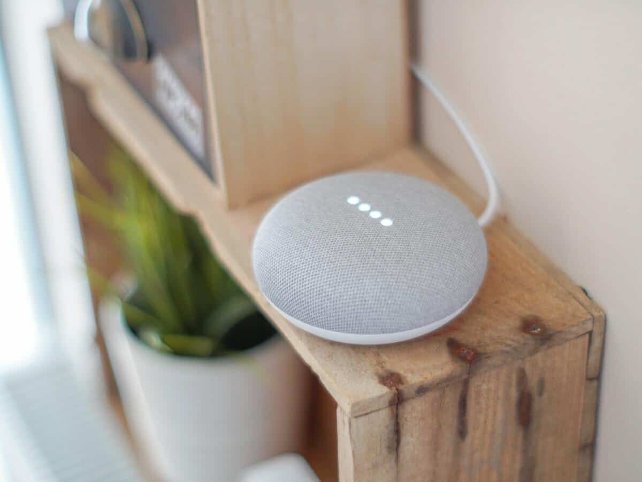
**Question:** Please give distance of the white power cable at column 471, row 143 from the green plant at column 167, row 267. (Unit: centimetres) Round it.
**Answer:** 22 cm

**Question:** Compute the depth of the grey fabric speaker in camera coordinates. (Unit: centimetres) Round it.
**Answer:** 53 cm

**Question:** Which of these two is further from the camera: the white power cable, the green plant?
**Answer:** the green plant

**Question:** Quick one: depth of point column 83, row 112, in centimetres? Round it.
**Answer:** 80 cm

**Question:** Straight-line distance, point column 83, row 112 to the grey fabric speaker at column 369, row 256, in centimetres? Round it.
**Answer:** 33 cm

